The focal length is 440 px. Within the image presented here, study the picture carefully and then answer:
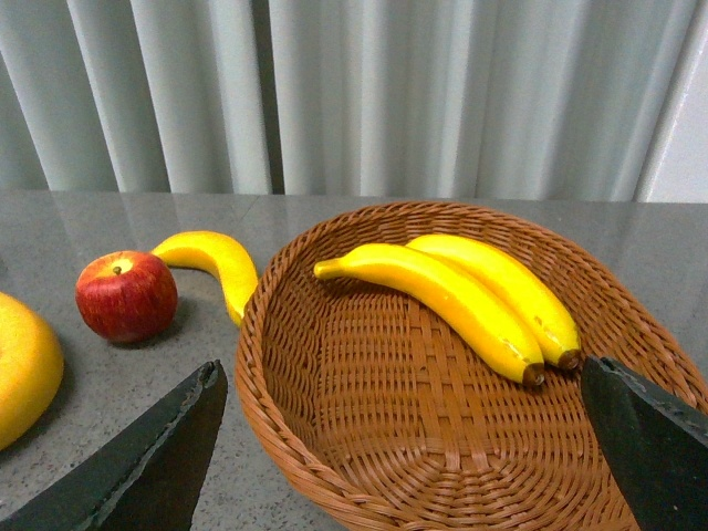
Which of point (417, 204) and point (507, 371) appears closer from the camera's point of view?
point (507, 371)

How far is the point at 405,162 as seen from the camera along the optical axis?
0.658 metres

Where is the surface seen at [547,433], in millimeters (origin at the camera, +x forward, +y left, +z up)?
(264, -116, -98)

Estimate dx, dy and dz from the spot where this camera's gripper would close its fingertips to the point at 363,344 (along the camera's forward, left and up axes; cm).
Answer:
(23.6, 0.1, -3.4)

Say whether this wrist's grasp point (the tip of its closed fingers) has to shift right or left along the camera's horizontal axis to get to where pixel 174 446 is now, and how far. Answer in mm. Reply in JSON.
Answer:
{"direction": "left", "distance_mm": 40}

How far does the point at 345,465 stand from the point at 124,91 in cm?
59.6

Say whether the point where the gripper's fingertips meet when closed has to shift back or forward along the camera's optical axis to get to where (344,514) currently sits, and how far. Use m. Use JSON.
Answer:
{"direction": "forward", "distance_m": 0.069}

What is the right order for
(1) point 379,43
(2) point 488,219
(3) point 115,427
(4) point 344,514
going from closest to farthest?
(4) point 344,514 → (3) point 115,427 → (2) point 488,219 → (1) point 379,43

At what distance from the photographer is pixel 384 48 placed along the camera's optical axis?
0.554 metres

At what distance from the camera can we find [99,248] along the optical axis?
0.501 m

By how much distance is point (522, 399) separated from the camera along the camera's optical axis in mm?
288

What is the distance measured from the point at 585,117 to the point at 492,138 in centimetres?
12.6

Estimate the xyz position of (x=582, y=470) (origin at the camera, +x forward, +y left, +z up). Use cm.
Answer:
(23.8, -12.4, -10.9)

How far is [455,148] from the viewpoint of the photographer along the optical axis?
61.4cm

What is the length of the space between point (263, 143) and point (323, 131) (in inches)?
3.46

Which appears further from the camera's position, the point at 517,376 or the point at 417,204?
the point at 417,204

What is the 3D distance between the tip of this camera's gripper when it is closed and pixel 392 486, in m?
0.163

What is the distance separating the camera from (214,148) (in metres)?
0.671

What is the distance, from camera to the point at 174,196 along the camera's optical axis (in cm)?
64.4

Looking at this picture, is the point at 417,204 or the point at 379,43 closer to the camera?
the point at 417,204

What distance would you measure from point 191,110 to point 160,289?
38.0 cm

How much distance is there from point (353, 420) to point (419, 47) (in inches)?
19.69

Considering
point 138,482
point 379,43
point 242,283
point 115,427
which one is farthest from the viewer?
point 379,43

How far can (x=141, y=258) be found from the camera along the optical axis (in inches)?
13.74

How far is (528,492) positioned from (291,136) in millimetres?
525

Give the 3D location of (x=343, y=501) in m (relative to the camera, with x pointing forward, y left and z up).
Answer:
(0.171, 0.004, -0.090)

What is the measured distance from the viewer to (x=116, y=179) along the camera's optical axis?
66.7 centimetres
